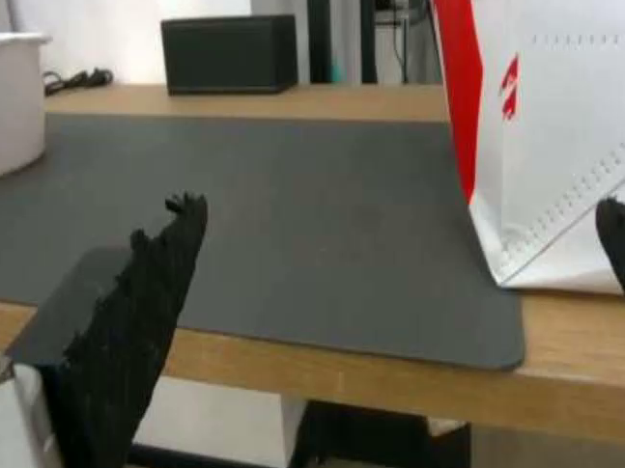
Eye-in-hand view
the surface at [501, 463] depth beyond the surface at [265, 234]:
0.91 metres
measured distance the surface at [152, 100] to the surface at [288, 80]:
0.23 metres
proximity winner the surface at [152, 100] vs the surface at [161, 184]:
the surface at [161, 184]
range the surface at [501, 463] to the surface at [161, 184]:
1.16 metres
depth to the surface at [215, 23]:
0.79 metres
